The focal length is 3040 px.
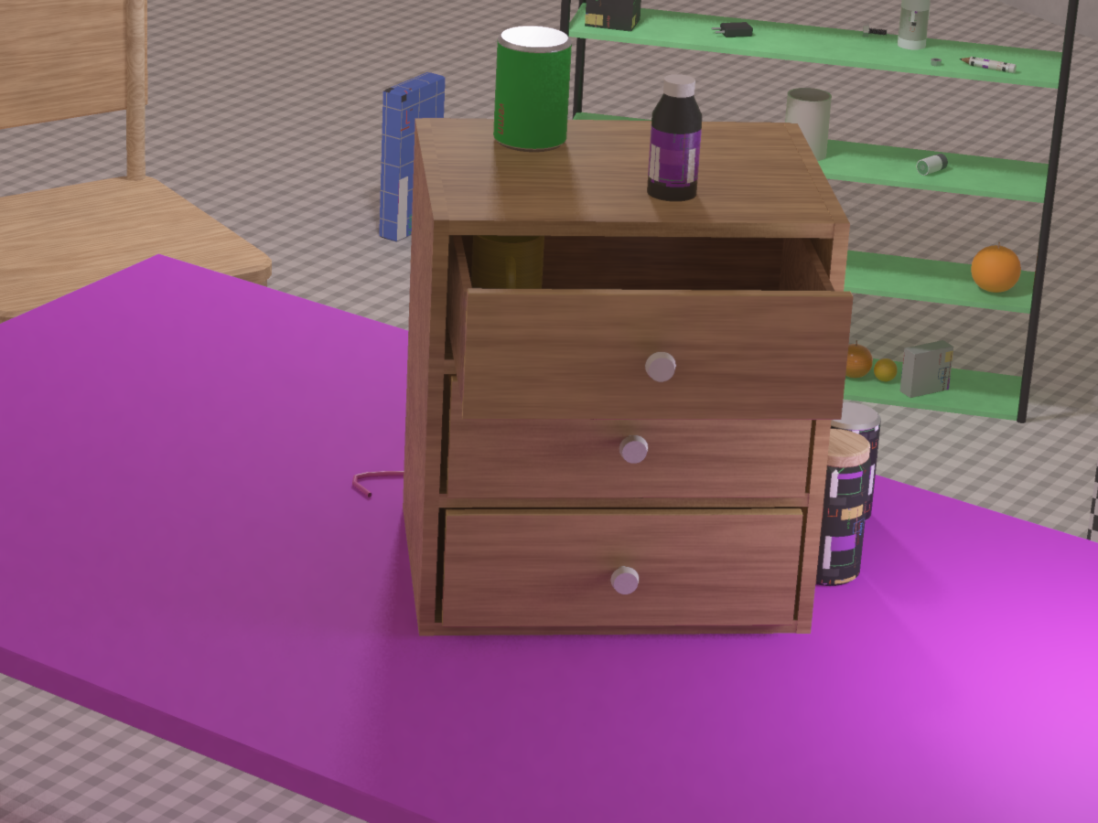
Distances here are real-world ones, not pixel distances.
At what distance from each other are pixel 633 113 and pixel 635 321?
3.68 m

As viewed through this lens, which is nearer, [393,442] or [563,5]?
[393,442]

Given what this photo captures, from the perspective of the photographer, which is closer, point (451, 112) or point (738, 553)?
point (738, 553)

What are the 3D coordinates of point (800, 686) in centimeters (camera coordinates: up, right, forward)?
(-27.0, 24.7, 298.7)

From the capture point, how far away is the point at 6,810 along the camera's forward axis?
3838 millimetres

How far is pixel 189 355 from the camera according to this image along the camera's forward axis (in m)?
3.65

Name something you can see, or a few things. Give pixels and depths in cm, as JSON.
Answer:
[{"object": "can", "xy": [532, 89], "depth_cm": 301.1}]

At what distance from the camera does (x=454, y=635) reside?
3.05m

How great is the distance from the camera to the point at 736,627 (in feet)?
10.09

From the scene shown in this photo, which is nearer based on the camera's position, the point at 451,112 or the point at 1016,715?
the point at 1016,715

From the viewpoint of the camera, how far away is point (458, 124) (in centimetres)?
310.7

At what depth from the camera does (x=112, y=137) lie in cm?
612.1

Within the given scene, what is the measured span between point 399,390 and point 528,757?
83.6cm

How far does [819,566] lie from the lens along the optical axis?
316.9 centimetres

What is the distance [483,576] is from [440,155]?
41.9 cm

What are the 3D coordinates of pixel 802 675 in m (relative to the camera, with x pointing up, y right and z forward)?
(-0.261, 0.251, 3.008)

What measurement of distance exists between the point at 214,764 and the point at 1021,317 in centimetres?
209.3

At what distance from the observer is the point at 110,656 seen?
9.762 feet
